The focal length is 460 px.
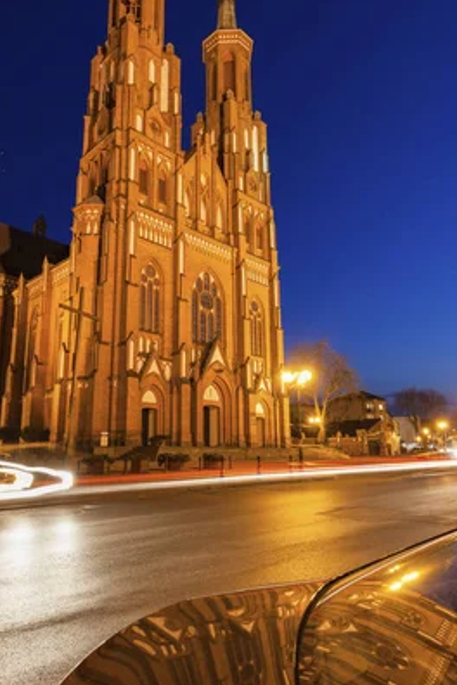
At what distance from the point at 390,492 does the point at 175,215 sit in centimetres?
2523

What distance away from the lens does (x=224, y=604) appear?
5.58 ft

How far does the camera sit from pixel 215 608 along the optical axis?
1.67m

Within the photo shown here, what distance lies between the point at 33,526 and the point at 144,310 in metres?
23.8

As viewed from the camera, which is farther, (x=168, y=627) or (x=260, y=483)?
(x=260, y=483)

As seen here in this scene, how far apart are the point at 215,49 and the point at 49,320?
30729 mm

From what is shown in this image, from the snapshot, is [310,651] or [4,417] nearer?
[310,651]

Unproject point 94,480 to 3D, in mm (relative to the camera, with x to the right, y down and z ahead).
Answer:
(-4811, 4909, 16069)

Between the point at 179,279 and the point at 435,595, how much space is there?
30.9 metres

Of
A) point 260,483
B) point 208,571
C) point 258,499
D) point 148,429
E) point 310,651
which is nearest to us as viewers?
point 310,651

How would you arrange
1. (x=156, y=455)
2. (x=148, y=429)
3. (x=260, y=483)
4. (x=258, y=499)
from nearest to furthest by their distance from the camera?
(x=258, y=499) < (x=260, y=483) < (x=156, y=455) < (x=148, y=429)

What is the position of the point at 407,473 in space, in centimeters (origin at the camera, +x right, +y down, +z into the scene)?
(771, 570, 2067)

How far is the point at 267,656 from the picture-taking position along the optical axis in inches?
50.1

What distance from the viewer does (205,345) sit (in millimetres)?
33307

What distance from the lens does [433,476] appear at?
18.7m

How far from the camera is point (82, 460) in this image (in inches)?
789

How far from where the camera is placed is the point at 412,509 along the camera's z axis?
374 inches

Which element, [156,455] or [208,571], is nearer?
[208,571]

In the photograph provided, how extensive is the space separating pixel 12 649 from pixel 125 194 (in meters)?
29.8

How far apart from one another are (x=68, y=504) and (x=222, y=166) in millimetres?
34876

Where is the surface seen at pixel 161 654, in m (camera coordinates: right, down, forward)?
(-0.20, 0.92, 1.33)

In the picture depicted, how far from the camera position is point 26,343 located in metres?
37.1

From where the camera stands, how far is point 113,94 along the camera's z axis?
110 ft
